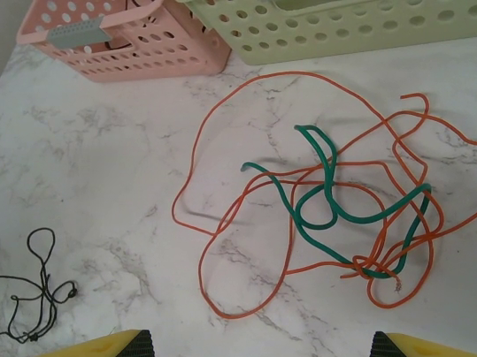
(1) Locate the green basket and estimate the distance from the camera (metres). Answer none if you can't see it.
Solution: x=349, y=26, 0.214 m
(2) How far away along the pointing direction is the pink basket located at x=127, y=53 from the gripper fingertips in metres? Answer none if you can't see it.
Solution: ~0.267 m
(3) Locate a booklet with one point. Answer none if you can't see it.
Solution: none
